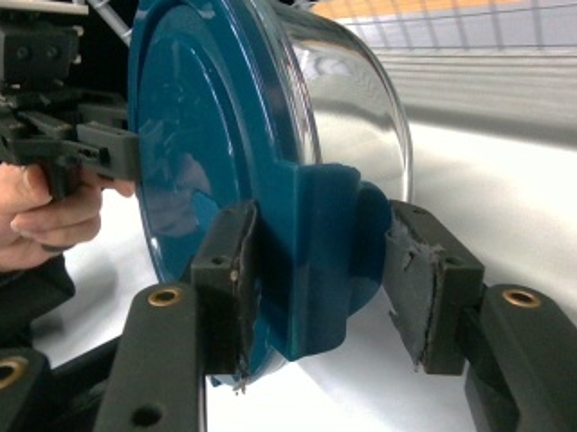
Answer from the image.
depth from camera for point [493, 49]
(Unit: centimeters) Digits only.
27.7
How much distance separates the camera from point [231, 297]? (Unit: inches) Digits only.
2.7
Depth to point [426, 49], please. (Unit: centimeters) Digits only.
32.0
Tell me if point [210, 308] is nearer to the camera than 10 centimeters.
Yes.
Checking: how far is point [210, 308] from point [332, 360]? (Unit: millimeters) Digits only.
159
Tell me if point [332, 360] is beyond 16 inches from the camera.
No.
